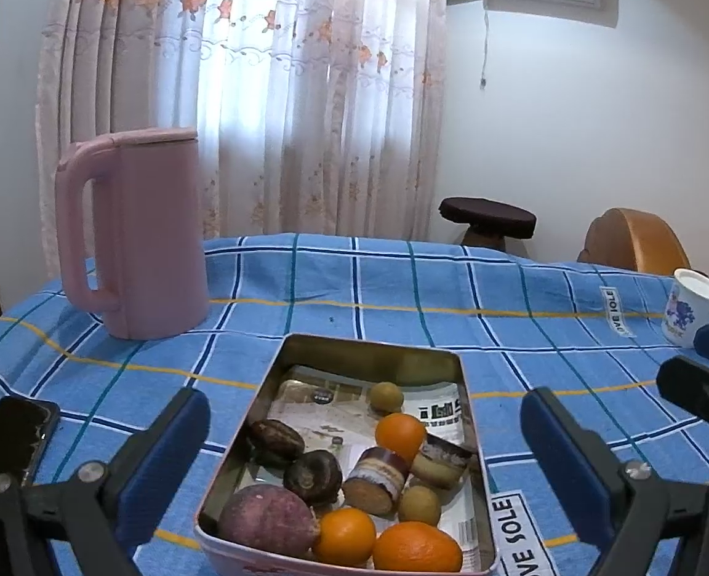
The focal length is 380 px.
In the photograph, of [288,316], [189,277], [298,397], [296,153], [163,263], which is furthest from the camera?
[296,153]

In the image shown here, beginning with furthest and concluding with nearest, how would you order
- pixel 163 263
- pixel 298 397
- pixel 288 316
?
pixel 288 316
pixel 163 263
pixel 298 397

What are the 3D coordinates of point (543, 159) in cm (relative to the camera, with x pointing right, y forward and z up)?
(129.6, 225.3, 88.4)

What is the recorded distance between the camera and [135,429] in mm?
240

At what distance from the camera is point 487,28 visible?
209.2cm

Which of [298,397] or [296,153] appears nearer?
[298,397]

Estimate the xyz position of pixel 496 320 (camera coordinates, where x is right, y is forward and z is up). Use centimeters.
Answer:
(17.9, 45.2, -4.2)

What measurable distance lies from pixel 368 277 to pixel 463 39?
2577mm

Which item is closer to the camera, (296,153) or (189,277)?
(189,277)

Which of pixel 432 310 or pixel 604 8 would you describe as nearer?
pixel 432 310

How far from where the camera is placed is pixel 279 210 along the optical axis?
56.07 inches

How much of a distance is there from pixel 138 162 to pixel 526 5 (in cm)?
282.4

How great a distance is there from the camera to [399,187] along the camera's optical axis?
2.182m

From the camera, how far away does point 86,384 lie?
274 mm

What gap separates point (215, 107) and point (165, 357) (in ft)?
3.222

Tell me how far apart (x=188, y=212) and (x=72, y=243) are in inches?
5.11

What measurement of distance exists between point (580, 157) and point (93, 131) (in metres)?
2.635

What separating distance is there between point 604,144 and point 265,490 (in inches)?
107.27

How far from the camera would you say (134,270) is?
0.332 m

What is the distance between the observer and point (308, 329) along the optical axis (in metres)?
0.415

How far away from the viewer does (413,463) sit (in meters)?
0.217

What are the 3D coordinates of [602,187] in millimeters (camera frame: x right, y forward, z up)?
(1682, 2092, 683)

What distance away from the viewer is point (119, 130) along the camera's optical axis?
0.775 m
